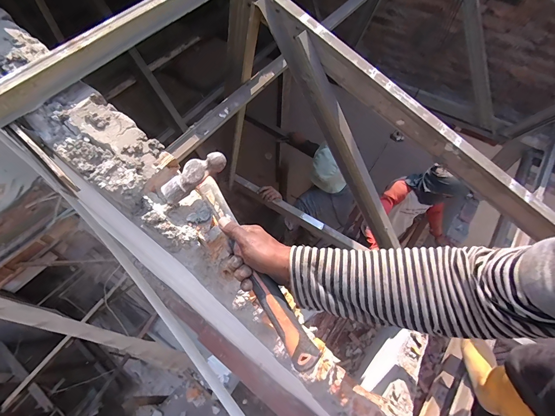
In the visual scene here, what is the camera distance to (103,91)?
1.76m

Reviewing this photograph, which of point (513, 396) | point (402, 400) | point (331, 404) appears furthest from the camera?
point (402, 400)

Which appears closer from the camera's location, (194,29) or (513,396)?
(513,396)

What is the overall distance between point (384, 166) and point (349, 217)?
38.2cm

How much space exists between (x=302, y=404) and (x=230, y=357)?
21.65 inches

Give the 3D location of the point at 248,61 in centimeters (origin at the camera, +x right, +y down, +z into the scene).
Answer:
(-8.8, -44.3, 88.1)

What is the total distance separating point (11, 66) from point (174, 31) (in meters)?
1.79

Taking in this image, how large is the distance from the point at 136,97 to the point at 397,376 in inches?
85.25

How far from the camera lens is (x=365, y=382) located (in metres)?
1.89

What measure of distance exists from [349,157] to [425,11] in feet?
5.25

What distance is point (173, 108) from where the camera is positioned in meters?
1.35

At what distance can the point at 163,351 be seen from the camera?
2.00 m

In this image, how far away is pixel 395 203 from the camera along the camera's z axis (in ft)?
5.45

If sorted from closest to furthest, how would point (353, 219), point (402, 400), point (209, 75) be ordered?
point (402, 400), point (353, 219), point (209, 75)

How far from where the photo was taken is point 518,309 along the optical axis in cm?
28.6

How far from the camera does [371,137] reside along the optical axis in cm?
163.2

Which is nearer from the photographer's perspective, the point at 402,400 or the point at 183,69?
the point at 402,400

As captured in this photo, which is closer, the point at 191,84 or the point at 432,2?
the point at 432,2

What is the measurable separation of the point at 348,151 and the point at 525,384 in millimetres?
744

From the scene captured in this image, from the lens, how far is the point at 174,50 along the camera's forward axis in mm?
2026

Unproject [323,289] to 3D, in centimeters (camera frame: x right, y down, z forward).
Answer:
(6.3, 11.2, 39.6)

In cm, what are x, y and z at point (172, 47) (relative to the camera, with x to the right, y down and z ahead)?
(-72.0, -110.2, 200.3)

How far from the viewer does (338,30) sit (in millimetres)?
2166
